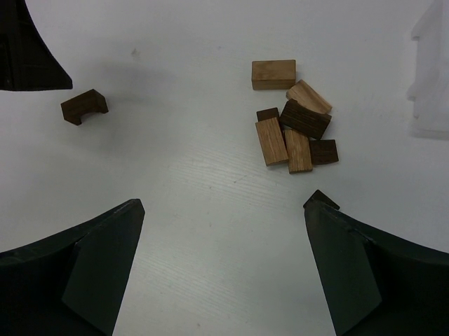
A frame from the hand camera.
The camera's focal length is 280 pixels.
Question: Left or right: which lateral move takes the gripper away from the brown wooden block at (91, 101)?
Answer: Right.

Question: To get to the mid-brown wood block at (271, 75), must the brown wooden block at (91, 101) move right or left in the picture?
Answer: Right.

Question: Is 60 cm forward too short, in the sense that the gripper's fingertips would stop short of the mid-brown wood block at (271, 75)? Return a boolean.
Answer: False

